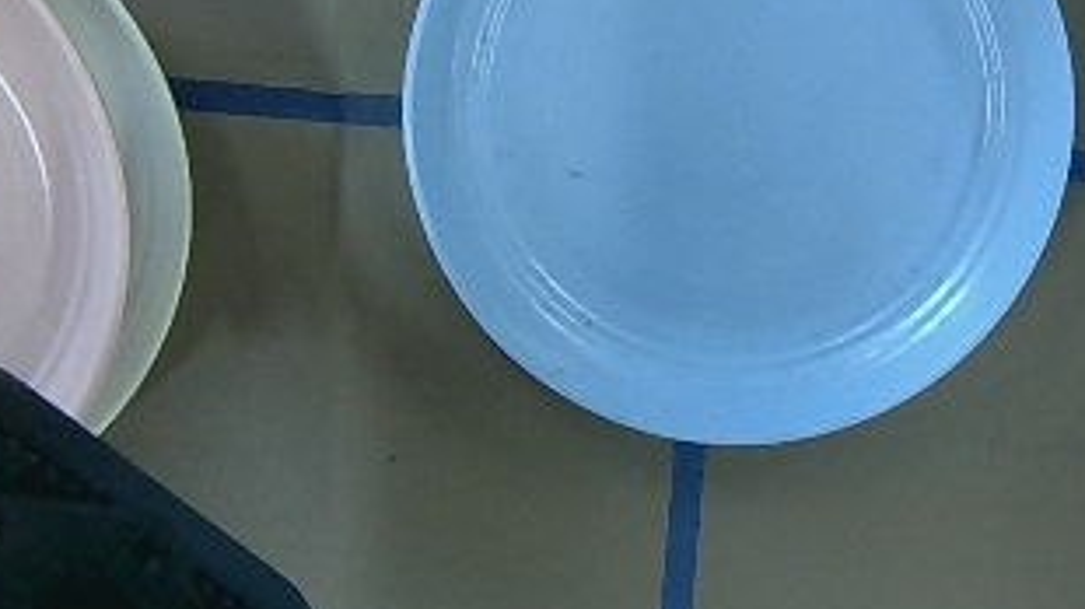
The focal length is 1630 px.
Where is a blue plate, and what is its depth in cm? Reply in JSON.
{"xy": [743, 75], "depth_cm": 50.6}
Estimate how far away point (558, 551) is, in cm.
52.1
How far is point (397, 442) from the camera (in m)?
0.517
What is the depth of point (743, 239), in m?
0.510
